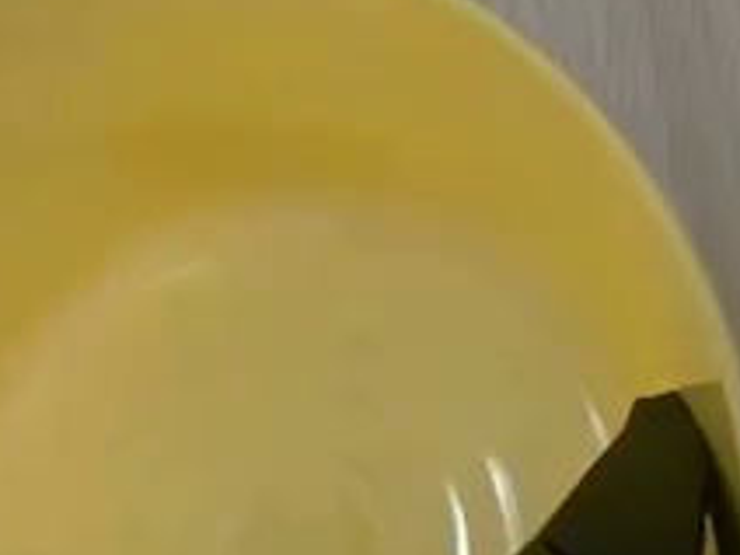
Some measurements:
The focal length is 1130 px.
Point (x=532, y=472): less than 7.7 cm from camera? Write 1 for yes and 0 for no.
0

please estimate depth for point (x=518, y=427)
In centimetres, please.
13.1 cm

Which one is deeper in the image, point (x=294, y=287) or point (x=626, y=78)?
Point (x=626, y=78)

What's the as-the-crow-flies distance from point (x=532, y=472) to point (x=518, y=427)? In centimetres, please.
0.5 cm

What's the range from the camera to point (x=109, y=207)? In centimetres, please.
14.5 cm

